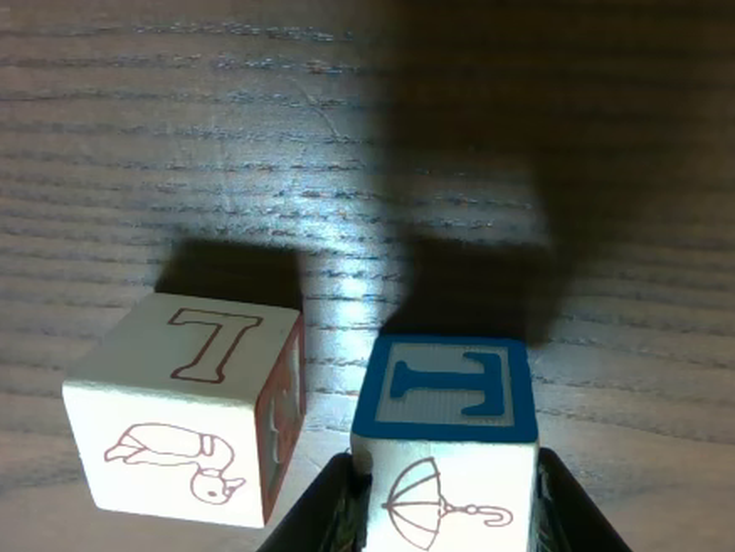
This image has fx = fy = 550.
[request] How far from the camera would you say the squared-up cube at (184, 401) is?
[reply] ~9 centimetres
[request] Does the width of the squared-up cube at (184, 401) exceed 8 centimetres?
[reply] no
